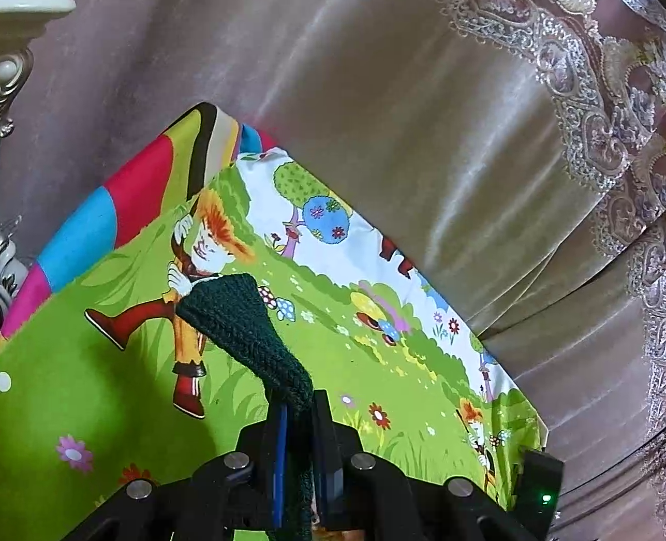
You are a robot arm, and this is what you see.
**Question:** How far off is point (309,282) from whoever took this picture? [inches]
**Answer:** 17.9

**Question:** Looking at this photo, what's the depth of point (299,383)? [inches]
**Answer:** 4.2

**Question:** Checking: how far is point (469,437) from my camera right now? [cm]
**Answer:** 50.2

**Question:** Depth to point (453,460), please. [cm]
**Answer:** 40.8

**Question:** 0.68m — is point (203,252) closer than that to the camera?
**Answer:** Yes.

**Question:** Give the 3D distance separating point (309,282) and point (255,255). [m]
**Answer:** 0.092

